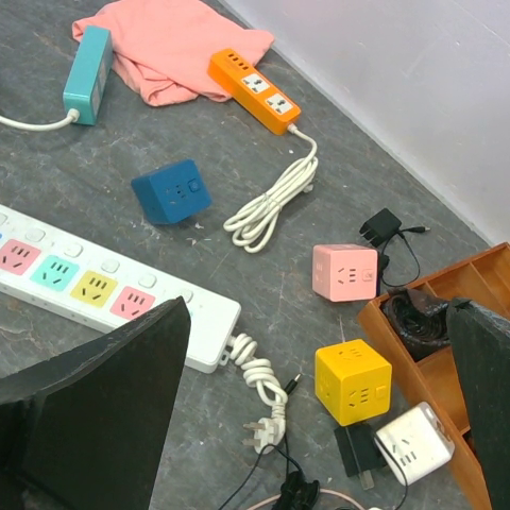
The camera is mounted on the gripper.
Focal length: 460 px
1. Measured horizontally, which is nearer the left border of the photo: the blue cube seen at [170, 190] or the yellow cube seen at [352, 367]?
The blue cube.
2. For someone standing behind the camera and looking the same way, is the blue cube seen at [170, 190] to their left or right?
Left.
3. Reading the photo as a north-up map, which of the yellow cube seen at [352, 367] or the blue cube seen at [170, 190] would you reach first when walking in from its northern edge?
The blue cube.
